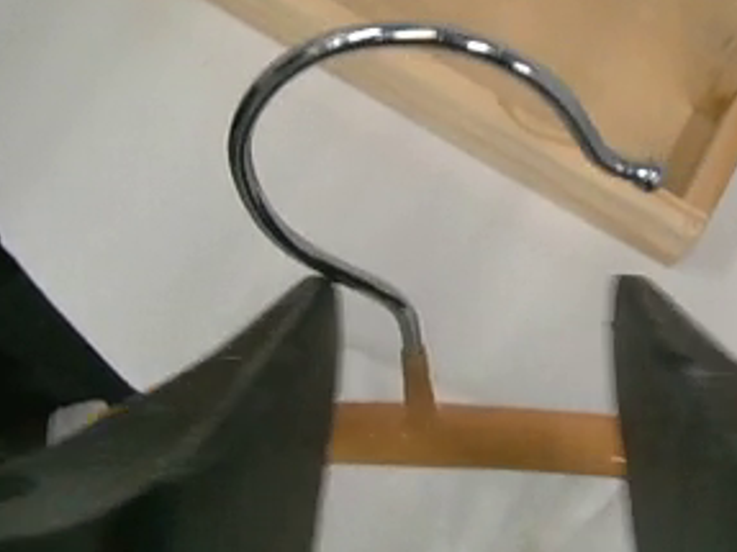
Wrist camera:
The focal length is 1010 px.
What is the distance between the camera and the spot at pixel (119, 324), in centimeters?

Maybe 53.6 centimeters.

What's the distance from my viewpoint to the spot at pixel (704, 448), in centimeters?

It's about 8.8 centimeters away.

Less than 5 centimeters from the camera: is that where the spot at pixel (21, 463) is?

No.

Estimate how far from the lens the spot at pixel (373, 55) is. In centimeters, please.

53.0 centimeters or so.

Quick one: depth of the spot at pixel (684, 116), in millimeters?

It's roughly 568 millimeters from the lens.

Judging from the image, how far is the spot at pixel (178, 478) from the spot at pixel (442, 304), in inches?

They're about 18.3 inches apart.

